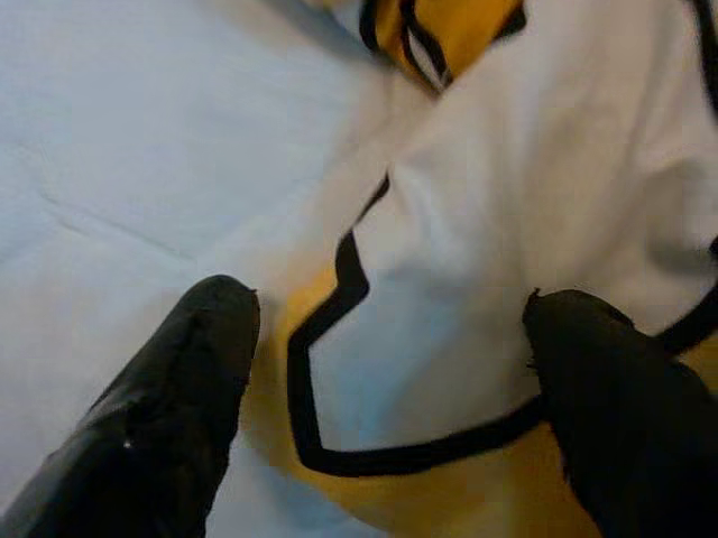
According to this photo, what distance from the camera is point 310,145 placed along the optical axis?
0.406 ft

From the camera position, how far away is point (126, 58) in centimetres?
12.4

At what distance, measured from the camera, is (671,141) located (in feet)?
0.313

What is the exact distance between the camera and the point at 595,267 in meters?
0.099

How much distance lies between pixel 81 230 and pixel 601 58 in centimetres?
12.9

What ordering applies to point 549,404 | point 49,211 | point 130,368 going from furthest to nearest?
1. point 49,211
2. point 549,404
3. point 130,368

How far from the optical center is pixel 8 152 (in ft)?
0.387

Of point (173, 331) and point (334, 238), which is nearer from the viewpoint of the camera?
point (173, 331)

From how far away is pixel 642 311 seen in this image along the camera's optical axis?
0.329ft

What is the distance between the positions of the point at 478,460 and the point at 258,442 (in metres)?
0.051

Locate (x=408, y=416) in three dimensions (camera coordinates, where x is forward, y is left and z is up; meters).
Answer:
(0.095, -0.010, -0.032)

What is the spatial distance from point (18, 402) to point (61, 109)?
0.254 feet

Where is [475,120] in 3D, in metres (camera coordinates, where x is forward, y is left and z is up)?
(0.091, -0.023, 0.029)

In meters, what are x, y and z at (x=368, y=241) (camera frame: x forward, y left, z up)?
(0.094, -0.002, 0.005)

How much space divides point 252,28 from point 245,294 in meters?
0.079

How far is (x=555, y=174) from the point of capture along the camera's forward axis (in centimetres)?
9.4

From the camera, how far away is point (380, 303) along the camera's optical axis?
0.295ft

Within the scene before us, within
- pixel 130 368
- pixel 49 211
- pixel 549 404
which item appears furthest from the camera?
pixel 49 211

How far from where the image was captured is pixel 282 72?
0.415ft

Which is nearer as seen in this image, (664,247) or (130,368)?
(130,368)

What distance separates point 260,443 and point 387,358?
40 mm

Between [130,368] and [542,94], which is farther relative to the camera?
[542,94]

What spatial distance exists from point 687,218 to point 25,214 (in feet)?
0.515
